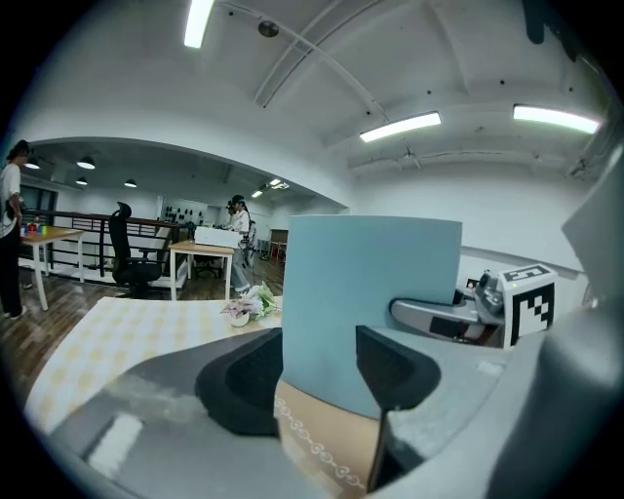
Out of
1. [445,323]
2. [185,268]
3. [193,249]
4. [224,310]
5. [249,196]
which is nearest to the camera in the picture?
[445,323]

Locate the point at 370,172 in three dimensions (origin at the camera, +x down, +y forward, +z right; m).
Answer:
(-2.066, 3.301, 1.363)

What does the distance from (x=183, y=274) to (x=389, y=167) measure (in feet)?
15.55

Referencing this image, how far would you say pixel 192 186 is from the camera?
4.58m

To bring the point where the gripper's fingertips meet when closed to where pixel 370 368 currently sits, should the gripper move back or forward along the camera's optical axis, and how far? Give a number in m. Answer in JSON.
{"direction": "back", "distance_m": 0.034}

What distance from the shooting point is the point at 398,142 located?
88.21 inches

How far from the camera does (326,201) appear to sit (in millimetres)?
4507

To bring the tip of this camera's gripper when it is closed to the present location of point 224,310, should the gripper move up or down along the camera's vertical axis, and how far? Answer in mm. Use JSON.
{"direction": "down", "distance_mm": 102}

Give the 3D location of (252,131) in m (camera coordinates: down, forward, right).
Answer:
(-2.077, 1.938, -1.086)

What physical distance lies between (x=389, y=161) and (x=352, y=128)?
1.00m

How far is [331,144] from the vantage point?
105.60 inches

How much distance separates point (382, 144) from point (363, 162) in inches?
25.65

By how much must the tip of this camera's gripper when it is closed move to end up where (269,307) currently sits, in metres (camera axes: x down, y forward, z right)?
(0.122, 0.347, -0.162)

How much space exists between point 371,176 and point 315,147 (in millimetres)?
1537

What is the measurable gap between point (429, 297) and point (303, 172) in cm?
307.5

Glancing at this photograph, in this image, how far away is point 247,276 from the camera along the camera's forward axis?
3.20 meters

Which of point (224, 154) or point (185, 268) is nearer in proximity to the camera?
point (224, 154)

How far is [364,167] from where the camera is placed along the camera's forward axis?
3.16m

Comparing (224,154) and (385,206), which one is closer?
(224,154)

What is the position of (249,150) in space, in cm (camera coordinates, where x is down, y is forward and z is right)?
(-170.6, 200.6, -110.8)

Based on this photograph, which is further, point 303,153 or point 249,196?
point 249,196

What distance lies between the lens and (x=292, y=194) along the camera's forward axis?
19.481ft

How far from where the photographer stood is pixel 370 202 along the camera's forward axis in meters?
3.28

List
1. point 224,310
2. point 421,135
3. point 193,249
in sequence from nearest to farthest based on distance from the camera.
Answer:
point 224,310
point 193,249
point 421,135

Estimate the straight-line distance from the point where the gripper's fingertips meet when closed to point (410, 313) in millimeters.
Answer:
88

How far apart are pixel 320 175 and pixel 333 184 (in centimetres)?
41.8

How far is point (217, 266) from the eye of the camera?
2919 millimetres
